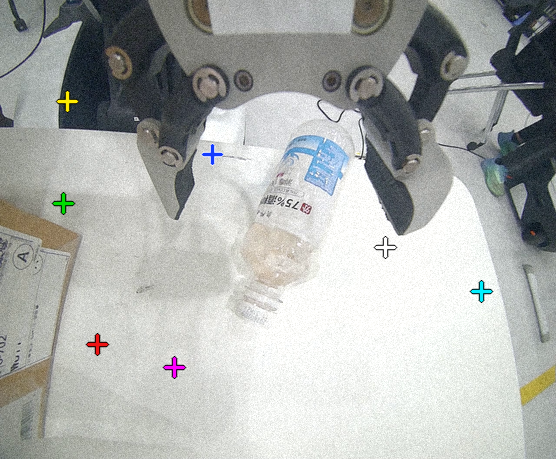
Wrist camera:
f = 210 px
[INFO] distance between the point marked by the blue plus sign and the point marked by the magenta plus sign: 7.5 inches
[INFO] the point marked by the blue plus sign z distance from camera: 8.4 inches
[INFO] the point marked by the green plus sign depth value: 6.5 inches
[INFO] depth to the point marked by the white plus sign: 9.4 inches
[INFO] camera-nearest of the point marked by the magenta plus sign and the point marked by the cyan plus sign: The point marked by the magenta plus sign
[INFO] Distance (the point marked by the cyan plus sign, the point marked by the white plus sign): 6.3 inches
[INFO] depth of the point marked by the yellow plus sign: 16.5 inches
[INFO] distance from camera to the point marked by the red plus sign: 5.7 inches
